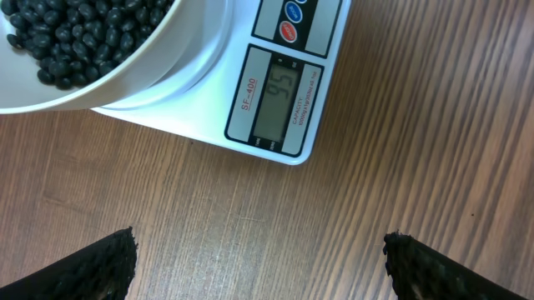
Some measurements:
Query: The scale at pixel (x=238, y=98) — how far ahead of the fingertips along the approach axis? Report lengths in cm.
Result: That'd be 11.2 cm.
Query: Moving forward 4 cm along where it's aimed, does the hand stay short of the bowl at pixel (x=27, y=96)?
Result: yes
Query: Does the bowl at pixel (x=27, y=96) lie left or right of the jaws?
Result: I'd say left.
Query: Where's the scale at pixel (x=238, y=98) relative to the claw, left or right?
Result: Left, as far as I can tell.
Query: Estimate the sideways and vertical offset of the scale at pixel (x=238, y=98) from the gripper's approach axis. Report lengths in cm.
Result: It's 2.0 cm to the left and 2.2 cm up.
